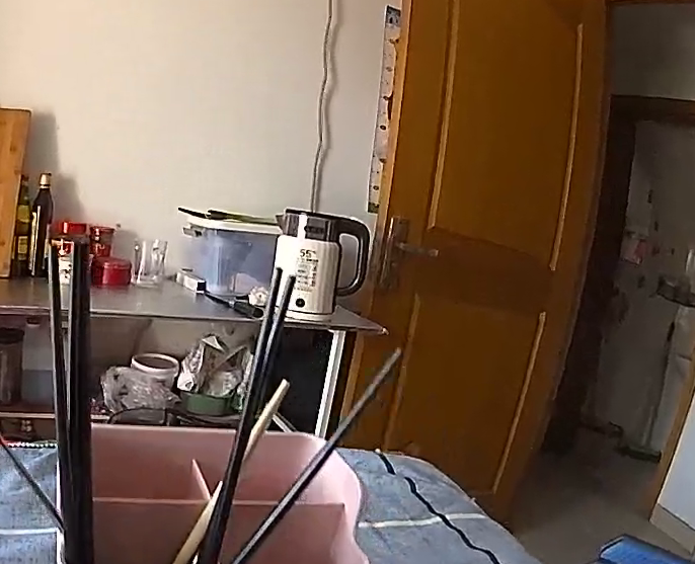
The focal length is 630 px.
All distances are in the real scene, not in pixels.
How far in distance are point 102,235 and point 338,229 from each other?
61.3cm

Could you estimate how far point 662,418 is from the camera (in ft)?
12.38

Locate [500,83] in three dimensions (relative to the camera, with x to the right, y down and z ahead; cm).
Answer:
(45.1, -56.8, 166.3)

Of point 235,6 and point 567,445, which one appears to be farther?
point 567,445

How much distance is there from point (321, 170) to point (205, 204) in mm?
370

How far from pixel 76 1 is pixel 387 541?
1.52 meters

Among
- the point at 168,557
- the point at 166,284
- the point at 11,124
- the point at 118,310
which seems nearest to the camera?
the point at 168,557

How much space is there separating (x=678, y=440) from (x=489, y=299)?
1594 millimetres

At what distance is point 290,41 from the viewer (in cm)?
173.2

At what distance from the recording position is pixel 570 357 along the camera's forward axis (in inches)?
128.48

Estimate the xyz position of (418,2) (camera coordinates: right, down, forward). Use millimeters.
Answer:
(228, -731, 1508)

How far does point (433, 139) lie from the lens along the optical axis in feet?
5.20

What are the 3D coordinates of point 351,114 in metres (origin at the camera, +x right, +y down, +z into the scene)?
(0.035, -0.508, 1.861)

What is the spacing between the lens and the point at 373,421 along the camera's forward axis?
1.64 meters

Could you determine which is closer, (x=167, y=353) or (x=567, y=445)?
(x=167, y=353)

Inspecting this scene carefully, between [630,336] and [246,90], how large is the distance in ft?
9.47

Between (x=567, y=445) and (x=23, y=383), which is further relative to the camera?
(x=567, y=445)

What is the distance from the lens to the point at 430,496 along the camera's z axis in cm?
62.6

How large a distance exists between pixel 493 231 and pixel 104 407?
45.44 inches

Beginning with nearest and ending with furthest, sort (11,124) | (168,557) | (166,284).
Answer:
1. (168,557)
2. (11,124)
3. (166,284)

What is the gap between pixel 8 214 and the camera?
53.27 inches

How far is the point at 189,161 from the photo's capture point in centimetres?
164.0

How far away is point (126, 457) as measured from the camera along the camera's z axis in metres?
0.30
